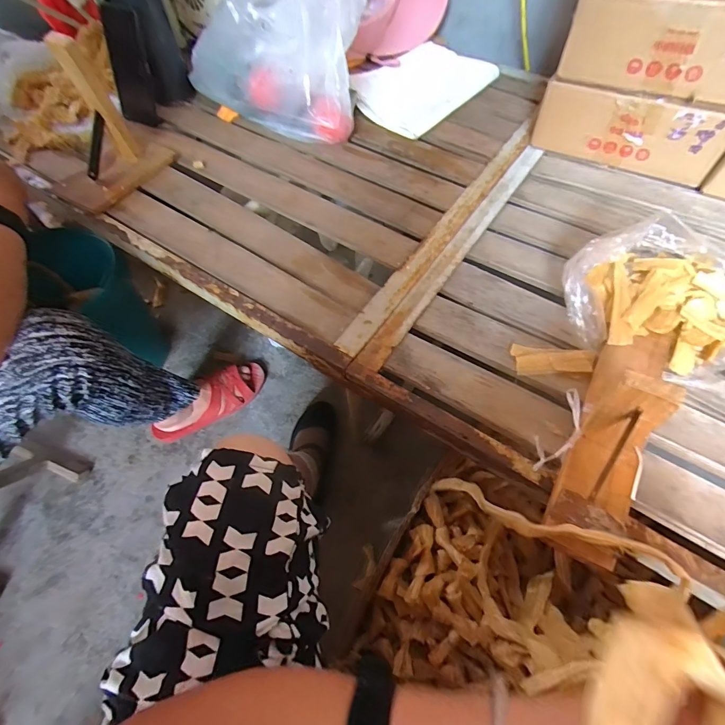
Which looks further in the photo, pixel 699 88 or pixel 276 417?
pixel 276 417

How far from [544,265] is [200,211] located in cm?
52.0

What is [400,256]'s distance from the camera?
0.577 metres

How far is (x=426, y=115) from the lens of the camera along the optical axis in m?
0.742

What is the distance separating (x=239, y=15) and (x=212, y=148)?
0.693 ft

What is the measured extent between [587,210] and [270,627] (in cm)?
66.6

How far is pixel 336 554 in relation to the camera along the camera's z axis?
2.404 feet

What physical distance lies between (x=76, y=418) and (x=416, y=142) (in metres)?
0.850

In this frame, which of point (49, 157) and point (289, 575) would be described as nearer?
point (289, 575)

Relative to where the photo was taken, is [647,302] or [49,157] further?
[49,157]

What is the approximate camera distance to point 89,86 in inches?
22.85

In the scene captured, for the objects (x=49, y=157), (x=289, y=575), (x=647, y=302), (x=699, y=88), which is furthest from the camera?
(x=49, y=157)

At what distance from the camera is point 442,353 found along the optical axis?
0.486m

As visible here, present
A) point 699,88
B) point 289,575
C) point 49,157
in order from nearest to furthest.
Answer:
point 289,575
point 699,88
point 49,157

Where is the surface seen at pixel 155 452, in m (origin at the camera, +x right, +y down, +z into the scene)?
(-0.423, 0.184, 0.819)

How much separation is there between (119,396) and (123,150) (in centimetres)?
43.3

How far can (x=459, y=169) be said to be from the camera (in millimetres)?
689

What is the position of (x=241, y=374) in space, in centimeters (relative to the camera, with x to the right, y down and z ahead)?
(-26.0, 2.6, 86.5)

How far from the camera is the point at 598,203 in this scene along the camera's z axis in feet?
2.006

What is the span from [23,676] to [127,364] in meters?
0.558

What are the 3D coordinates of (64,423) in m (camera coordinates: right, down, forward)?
(-0.601, 0.122, 0.808)

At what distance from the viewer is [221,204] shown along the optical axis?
63.9cm

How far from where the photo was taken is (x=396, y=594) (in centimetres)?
46.8
